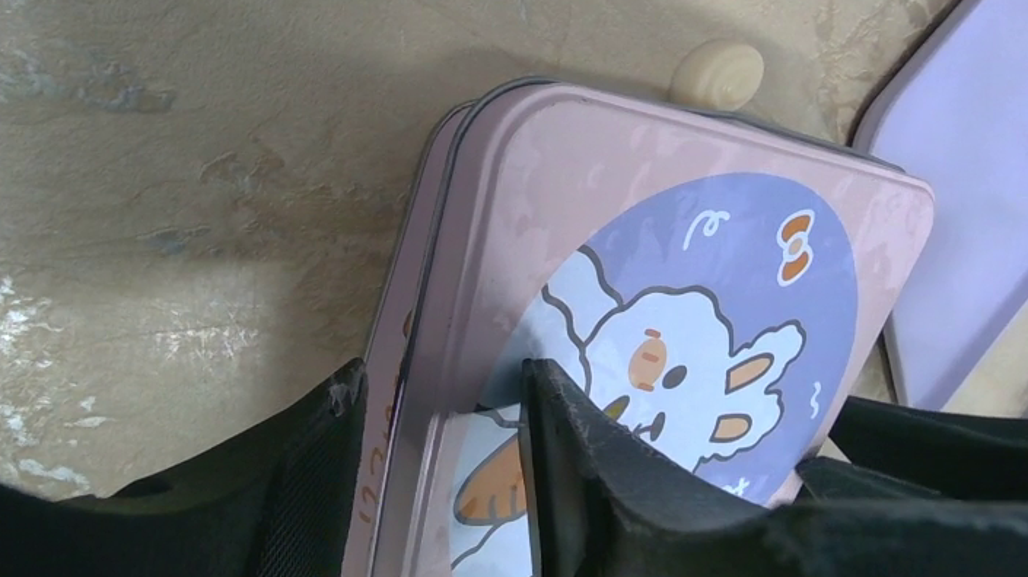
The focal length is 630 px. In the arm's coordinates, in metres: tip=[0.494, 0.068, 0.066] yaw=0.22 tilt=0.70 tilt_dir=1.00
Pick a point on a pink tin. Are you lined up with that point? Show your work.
Pink tin: at (662, 245)
Where the gripper would land if it went straight down: (456, 372)
Error right in the image ≈ 0.055 m
Error up in the image ≈ 0.026 m
Image right, in the arm's axes = (cos(yaw), sin(yaw)) = (cos(0.22), sin(0.22)) = (0.976, 0.218)
Image up, in the arm's axes = (-sin(yaw), cos(yaw)) = (-0.218, 0.976)
Move = error right · image right + error up · image up = 0.055 · (0.976, 0.218) + 0.026 · (-0.218, 0.976) = (0.048, 0.037) m
Goal = tip + move = (0.494, 0.068) + (0.048, 0.037) = (0.542, 0.105) m
Distance to move = √(0.048² + 0.037²) = 0.061 m
Lined up (within 0.02 m)? 0.061 ≥ 0.02, so no
